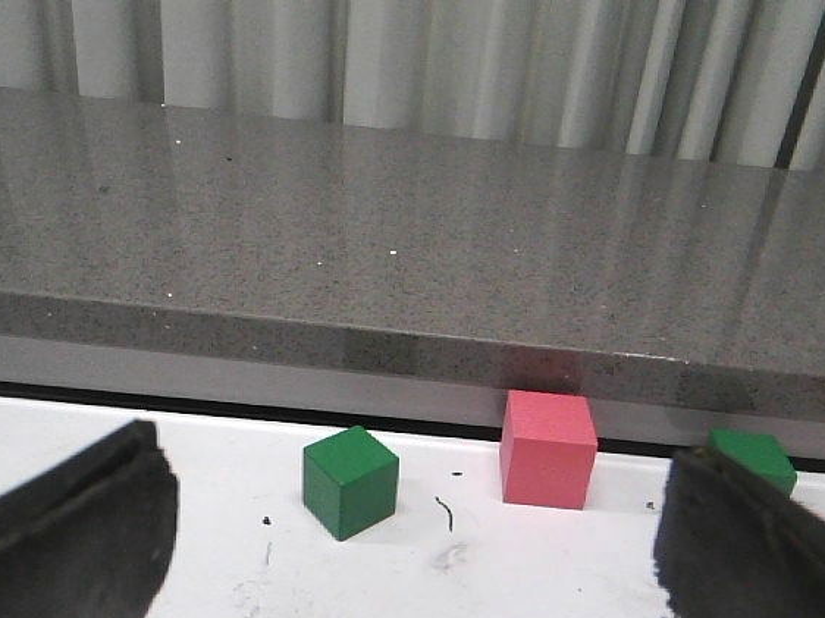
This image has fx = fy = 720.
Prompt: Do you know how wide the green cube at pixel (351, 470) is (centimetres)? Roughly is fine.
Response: approx. 7 cm

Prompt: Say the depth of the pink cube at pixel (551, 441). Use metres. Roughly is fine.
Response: approx. 0.50 m

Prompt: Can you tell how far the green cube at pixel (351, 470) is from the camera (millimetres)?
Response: approx. 471 mm

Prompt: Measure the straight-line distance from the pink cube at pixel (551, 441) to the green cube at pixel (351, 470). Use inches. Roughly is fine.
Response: approx. 5 in

